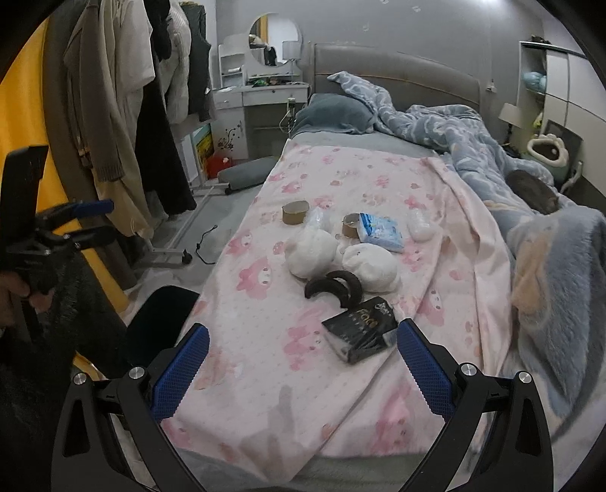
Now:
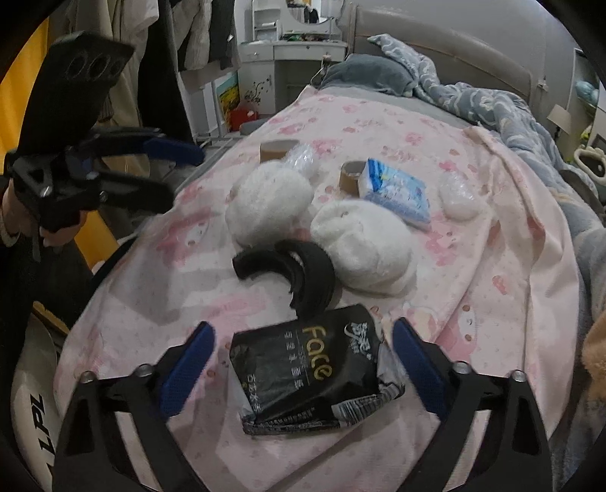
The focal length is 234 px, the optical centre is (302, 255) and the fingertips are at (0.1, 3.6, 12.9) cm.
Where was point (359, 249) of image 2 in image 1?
[371, 270]
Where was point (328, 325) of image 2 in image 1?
[367, 307]
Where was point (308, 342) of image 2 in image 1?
[361, 316]
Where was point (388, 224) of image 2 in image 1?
[382, 253]
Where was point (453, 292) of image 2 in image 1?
[423, 284]
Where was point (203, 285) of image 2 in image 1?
[286, 305]
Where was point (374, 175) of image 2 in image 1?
[366, 225]
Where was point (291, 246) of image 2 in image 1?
[336, 275]
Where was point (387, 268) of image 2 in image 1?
[387, 276]
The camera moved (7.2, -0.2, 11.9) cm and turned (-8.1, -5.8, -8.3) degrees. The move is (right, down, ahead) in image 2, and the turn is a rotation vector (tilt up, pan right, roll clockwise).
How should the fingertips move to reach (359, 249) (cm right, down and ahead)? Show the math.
In image 1: (371, 270)
Lens distortion: too large to triangulate
Depth by eye ≈ 13.0 cm
Right of the camera = (x − centre x) × depth / focal length = (359 − 302) × 13.0 / 234 = 3.2 cm
Down from the camera = (y − centre y) × depth / focal length = (249 − 255) × 13.0 / 234 = -0.3 cm
From the fingertips = (right, down, depth) − fingertips = (3.2, -0.3, 13.0) − (0.1, 3.6, 12.9) = (3.1, -3.9, 0.1) cm
Between the fingers? no
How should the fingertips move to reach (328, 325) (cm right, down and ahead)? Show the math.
In image 1: (367, 307)
Lens distortion: too large to triangulate
Depth by eye ≈ 11.0 cm
Right of the camera = (x − centre x) × depth / focal length = (328 − 302) × 11.0 / 234 = 1.2 cm
Down from the camera = (y − centre y) × depth / focal length = (325 − 255) × 11.0 / 234 = 3.3 cm
From the fingertips = (right, down, depth) − fingertips = (1.2, 3.3, 11.0) − (0.1, 3.6, 12.9) = (1.1, -0.3, -1.9) cm
Between the fingers? yes
